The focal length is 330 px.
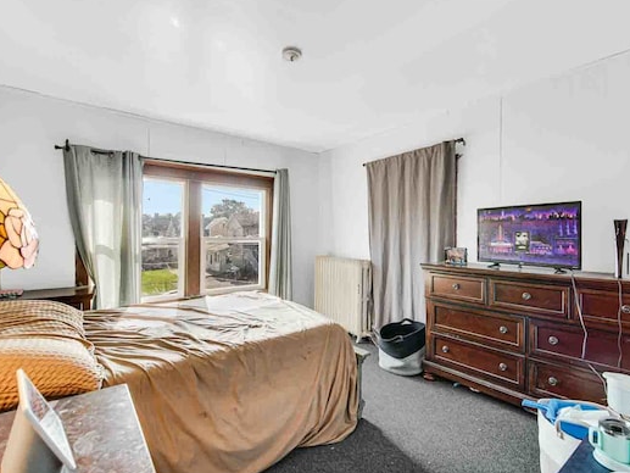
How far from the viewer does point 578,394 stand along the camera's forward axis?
6.20 ft

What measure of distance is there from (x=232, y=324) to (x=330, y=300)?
2.14 metres

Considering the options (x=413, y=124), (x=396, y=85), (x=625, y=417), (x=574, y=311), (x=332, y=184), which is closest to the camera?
(x=625, y=417)

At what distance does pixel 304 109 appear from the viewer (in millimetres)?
3068

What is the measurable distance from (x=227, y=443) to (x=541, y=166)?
9.35 ft

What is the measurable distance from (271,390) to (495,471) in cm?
129

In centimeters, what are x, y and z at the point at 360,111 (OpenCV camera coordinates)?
(45, -120, 312)

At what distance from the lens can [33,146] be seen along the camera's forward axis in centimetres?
297

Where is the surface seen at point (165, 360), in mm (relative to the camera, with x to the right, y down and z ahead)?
(-706, 590, 1592)

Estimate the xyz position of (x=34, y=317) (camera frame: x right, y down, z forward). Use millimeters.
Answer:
(-1369, 400, 1689)

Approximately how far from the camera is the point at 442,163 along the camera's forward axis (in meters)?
3.02

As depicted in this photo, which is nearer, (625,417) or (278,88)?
(625,417)

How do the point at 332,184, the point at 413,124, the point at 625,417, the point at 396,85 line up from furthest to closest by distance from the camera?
the point at 332,184 > the point at 413,124 > the point at 396,85 > the point at 625,417

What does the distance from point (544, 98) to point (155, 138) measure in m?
3.58

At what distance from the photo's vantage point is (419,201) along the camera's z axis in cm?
327

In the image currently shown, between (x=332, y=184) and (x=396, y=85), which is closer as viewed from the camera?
(x=396, y=85)

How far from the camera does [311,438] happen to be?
6.43ft

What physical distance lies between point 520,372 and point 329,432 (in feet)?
4.53

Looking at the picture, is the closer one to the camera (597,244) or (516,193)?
(597,244)

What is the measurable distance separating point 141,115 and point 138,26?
1.62m

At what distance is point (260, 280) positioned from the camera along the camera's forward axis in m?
4.33

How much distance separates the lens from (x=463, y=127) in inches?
117

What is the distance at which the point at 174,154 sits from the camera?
3.60 m
